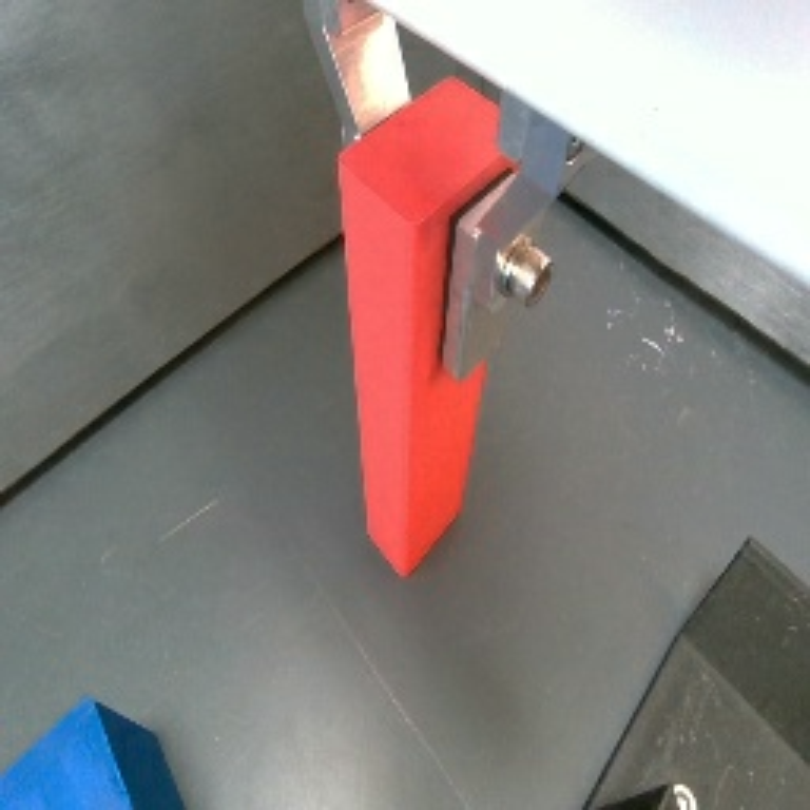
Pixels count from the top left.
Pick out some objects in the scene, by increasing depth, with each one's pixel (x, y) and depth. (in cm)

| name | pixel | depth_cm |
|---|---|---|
| blue block | [93, 757] | 14.9 |
| black plastic part | [726, 713] | 19.2 |

